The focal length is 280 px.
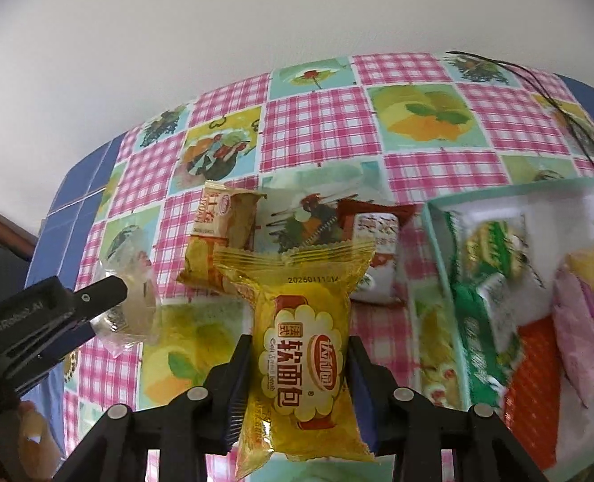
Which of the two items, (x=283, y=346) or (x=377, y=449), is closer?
(x=377, y=449)

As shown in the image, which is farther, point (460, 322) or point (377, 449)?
point (460, 322)

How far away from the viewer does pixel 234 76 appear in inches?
14.66

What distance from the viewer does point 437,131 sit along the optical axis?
239mm

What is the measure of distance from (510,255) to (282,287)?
0.165 metres

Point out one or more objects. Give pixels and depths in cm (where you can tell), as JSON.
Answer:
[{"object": "bread pack", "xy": [301, 357], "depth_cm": 8.8}, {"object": "box", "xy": [431, 228], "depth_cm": 17.0}, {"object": "cloth", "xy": [319, 125], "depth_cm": 28.0}, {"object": "orange pack", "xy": [221, 237], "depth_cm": 21.0}, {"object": "red-and-white pack", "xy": [375, 250]}]

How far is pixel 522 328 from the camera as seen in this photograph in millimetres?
134

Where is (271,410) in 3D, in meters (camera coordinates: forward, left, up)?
(0.084, 0.009, -0.060)

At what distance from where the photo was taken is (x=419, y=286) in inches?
7.26

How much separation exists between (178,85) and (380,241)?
1.373 ft

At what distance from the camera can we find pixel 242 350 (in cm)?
9.6

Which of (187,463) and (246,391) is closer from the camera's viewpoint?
(187,463)

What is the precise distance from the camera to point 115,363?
0.736 feet

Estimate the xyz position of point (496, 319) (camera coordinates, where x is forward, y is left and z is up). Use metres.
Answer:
(0.115, -0.108, -0.039)

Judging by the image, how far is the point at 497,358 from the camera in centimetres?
10.8

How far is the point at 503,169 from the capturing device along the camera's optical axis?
20.5 centimetres

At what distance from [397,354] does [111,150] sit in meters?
0.579

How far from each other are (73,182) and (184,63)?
372 millimetres
